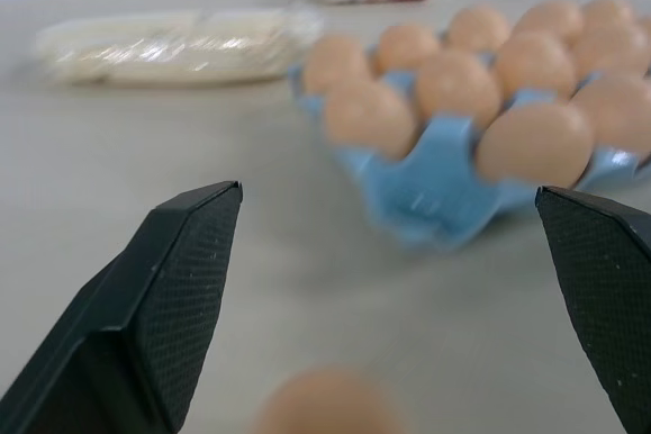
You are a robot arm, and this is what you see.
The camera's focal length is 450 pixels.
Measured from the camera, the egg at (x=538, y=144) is 16.0cm away.
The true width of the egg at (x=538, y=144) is 4.0cm.
